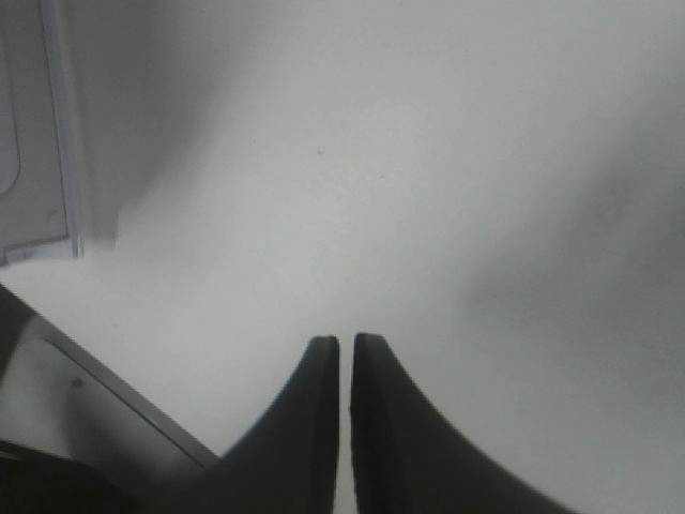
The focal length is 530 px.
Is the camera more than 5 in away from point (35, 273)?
Yes
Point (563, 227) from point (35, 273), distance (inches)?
10.0 in
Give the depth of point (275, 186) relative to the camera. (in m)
0.226 m
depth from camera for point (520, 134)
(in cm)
19.1 cm
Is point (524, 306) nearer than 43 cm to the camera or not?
Yes
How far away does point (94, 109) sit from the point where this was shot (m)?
0.252 m
